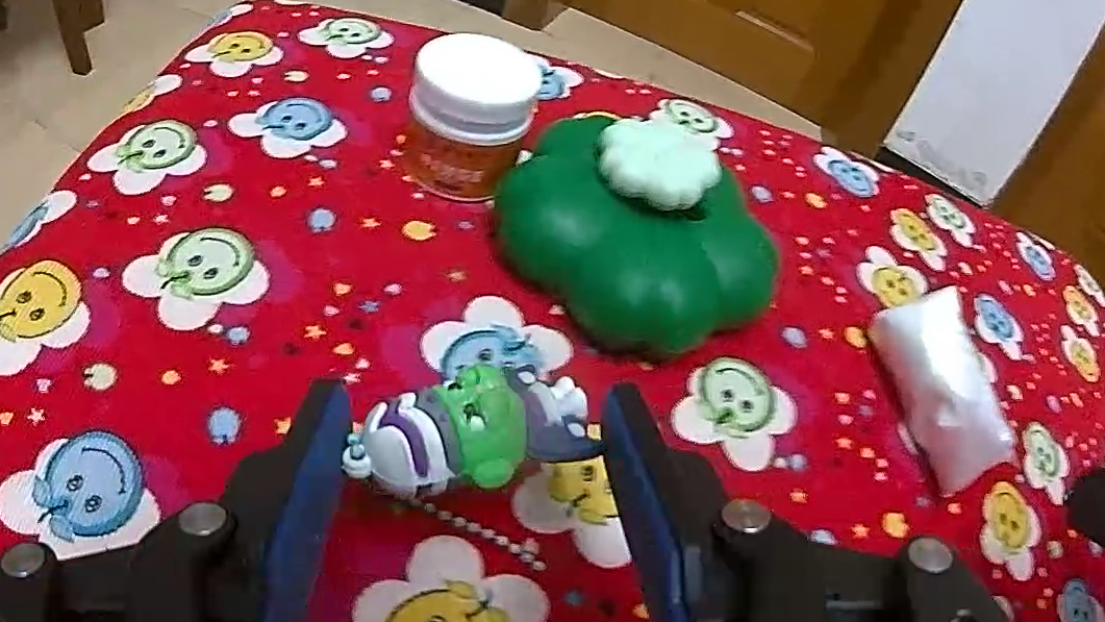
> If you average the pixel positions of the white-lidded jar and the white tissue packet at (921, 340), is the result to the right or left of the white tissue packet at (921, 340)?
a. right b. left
b
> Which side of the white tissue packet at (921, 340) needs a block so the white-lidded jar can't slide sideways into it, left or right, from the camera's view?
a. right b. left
b
